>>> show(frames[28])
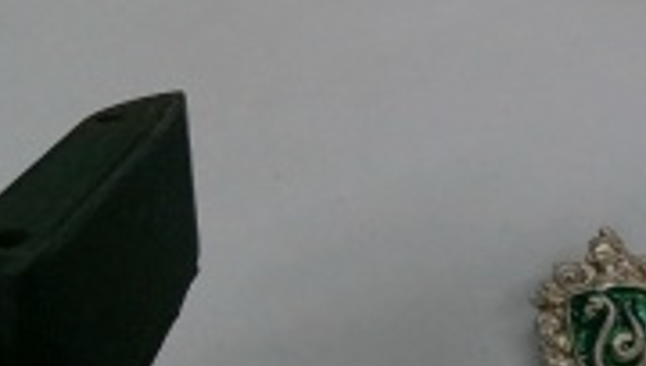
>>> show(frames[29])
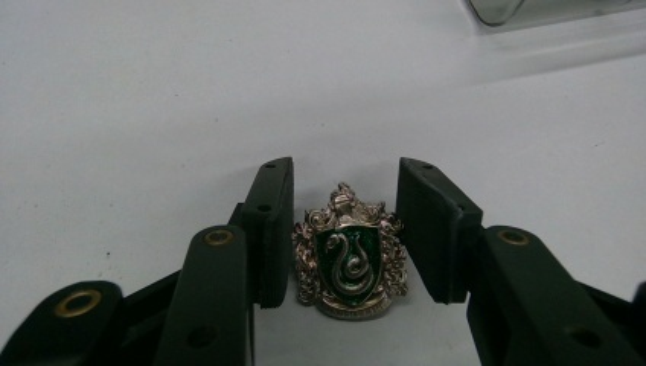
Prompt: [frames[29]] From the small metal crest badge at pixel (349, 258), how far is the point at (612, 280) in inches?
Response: 3.7 inches or so.

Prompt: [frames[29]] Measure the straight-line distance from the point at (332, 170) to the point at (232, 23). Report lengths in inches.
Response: Around 3.1 inches.

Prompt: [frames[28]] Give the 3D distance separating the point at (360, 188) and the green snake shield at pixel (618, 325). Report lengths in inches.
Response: Roughly 2.9 inches.

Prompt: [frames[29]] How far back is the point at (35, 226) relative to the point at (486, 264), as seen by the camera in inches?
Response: By about 1.6 inches.

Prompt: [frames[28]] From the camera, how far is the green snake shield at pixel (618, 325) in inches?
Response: Approximately 6.2 inches.

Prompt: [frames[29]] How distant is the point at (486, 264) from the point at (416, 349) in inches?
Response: Close to 1.9 inches.

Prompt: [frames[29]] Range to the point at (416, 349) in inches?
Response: It's roughly 3.9 inches from the lens.

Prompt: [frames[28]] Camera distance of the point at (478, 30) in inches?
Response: 8.6 inches, roughly.

